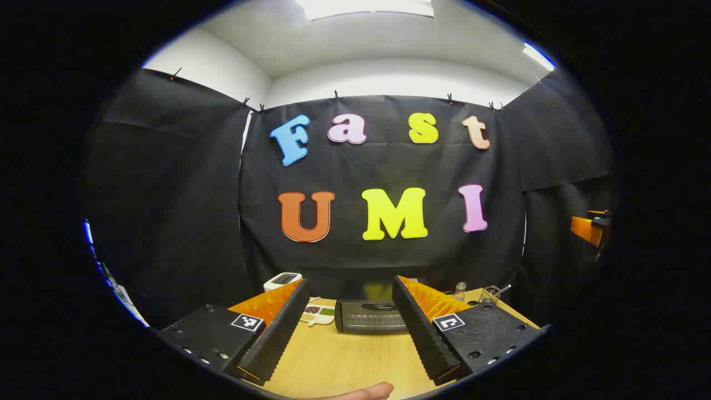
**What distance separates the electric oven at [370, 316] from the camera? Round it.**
I'd estimate 46 cm.

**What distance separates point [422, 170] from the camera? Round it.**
I'd estimate 86 cm.

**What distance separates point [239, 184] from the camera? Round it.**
I'd estimate 89 cm.

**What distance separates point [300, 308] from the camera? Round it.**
I'd estimate 11 cm.

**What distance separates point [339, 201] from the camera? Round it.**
I'd estimate 88 cm.

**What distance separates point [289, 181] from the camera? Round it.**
I'd estimate 90 cm.

